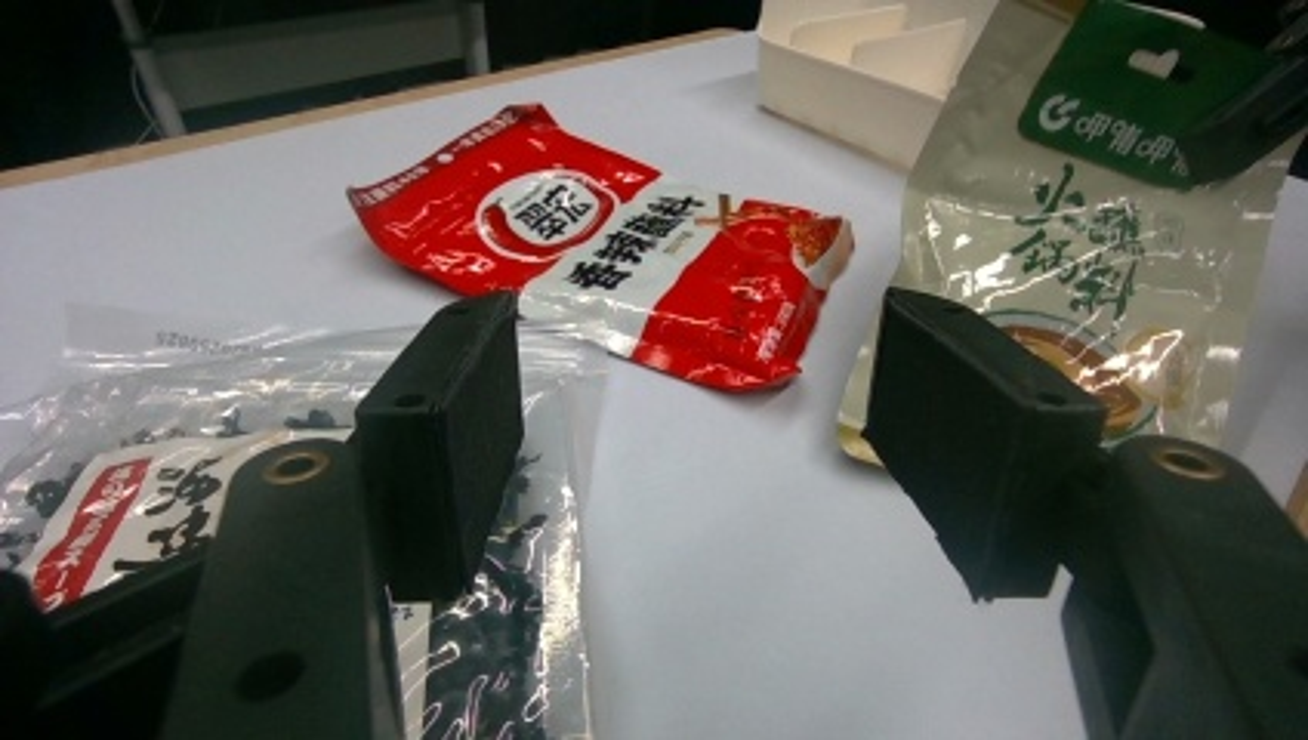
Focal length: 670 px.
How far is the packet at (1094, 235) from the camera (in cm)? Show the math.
Real size ≈ 12.9 cm
Edges: (928, 144), (1244, 318)
Size in the image = √((1244 − 928)² + (318 − 144)²) = 361 px
Distance from the camera = focal length × real size / size in the image = 670 × 12.9 / 361 = 23.9 cm
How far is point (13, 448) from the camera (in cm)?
19.9
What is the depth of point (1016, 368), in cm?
8.4
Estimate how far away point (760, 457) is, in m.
0.235
